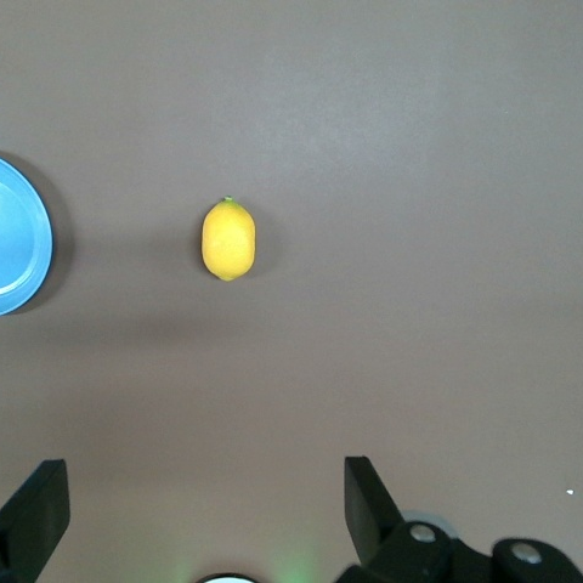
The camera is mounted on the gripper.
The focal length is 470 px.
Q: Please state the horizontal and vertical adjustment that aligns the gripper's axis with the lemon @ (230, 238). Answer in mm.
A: right by 5 mm, then up by 78 mm
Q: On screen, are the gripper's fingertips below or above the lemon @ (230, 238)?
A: below
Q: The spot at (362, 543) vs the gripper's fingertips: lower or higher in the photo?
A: lower
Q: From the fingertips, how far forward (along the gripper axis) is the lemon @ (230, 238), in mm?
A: about 364 mm
